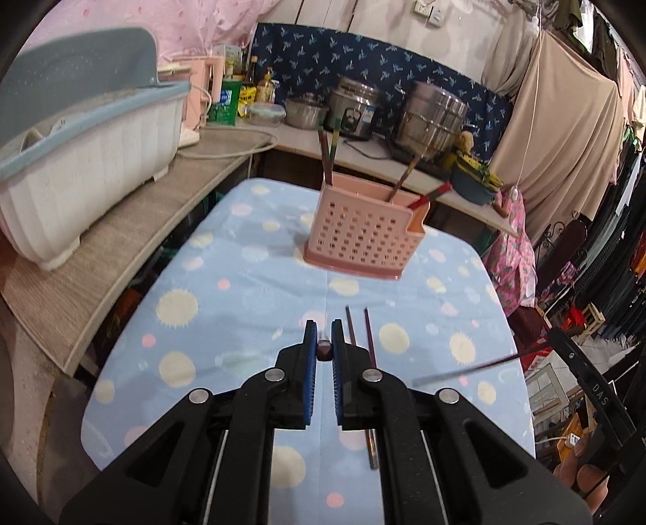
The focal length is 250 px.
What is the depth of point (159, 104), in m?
0.263
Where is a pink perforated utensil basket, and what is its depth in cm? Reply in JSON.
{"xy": [359, 234], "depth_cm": 38.0}
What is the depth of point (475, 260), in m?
0.598
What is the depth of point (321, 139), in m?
0.281
